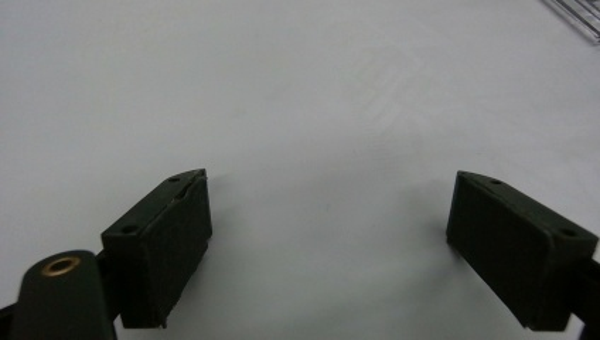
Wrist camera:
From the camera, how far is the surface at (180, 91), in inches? 5.5 inches
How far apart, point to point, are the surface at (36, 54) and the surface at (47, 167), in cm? 7.2 centimetres
